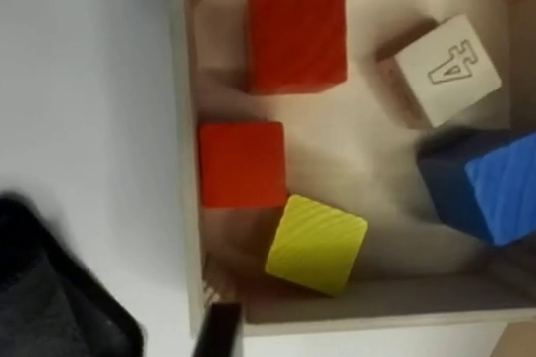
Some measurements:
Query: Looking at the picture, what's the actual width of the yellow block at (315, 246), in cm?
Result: 3.1
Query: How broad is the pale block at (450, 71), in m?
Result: 0.031
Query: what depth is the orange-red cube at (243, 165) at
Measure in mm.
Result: 254
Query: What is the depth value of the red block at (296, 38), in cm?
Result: 22.6
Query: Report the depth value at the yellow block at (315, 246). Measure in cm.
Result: 26.5
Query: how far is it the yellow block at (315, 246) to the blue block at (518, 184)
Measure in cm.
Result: 7.3
